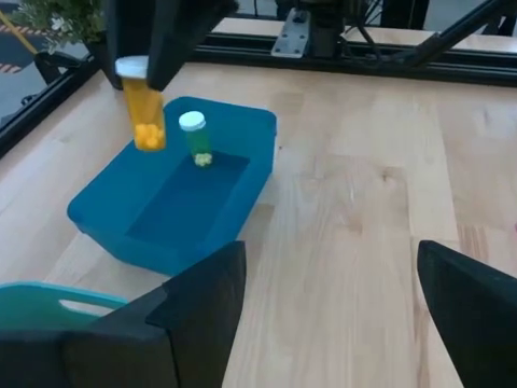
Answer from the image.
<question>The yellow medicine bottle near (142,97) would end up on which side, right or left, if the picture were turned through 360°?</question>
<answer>left</answer>
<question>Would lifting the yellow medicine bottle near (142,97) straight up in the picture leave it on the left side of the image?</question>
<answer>yes</answer>
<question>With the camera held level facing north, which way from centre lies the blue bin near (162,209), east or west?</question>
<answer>west</answer>
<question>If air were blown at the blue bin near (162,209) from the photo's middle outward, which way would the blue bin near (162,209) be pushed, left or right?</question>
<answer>left</answer>
